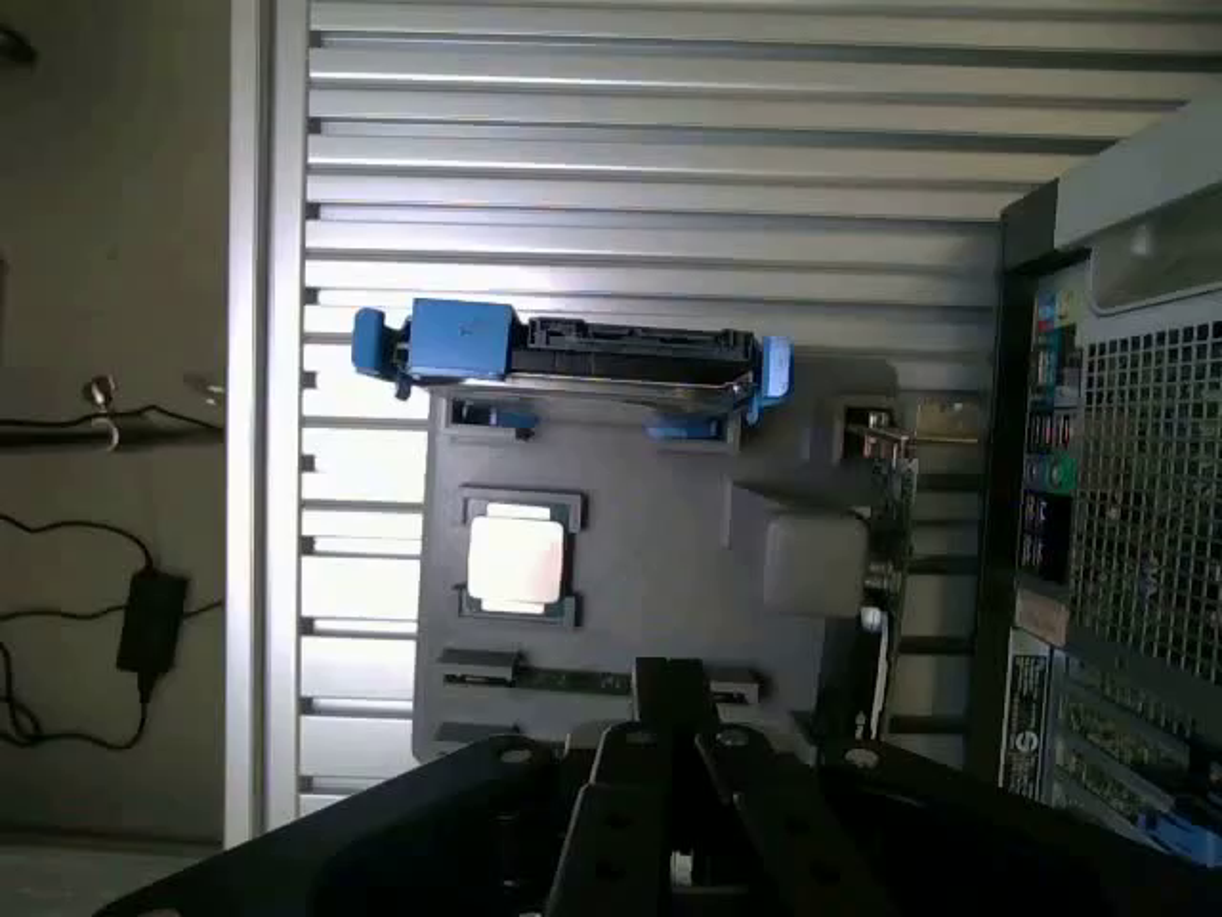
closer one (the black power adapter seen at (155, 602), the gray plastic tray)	The gray plastic tray.
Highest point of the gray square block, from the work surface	0.147 meters.
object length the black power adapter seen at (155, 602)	0.204 meters.
